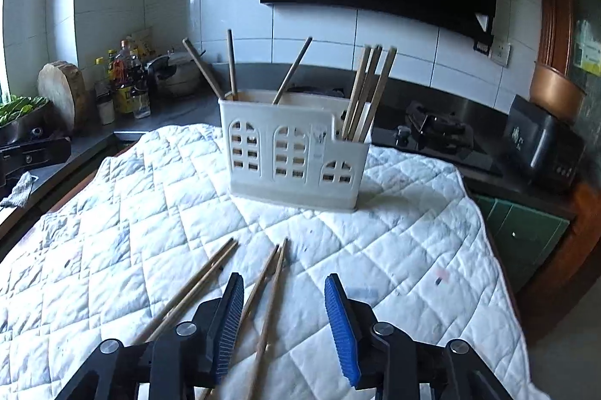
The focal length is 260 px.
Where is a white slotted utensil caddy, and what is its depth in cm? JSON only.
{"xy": [286, 156], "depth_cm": 32.4}
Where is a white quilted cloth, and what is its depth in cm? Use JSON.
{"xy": [98, 266], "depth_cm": 26.9}
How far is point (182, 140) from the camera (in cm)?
54.3
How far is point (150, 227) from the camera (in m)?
0.326
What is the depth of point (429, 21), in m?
0.633
